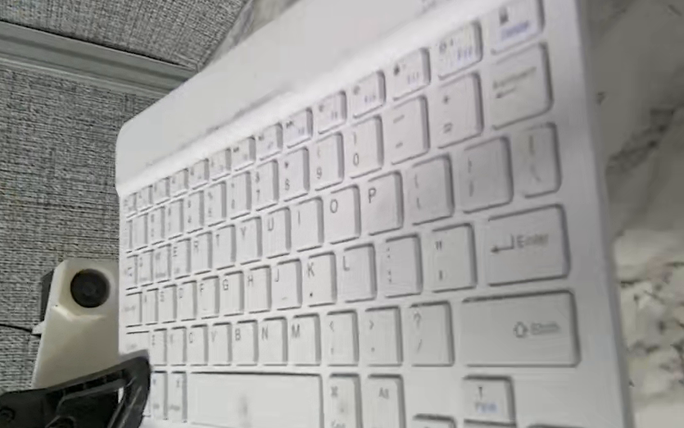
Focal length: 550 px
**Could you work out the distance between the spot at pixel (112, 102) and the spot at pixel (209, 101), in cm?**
71.0

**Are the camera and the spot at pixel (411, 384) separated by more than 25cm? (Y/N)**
N

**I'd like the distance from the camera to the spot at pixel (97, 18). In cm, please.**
76.1

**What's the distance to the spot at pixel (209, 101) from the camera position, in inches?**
8.8

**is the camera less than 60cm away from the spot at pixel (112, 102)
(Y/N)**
N

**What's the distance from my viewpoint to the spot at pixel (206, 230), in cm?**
22.4

